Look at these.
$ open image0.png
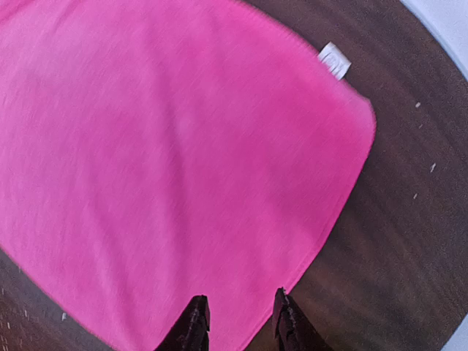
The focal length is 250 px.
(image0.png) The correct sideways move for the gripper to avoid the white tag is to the left.
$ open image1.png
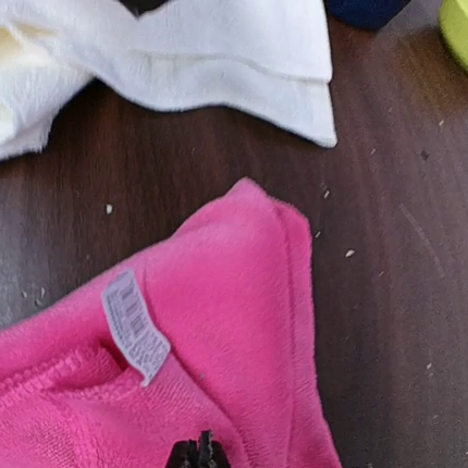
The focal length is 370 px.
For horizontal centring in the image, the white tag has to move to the right.
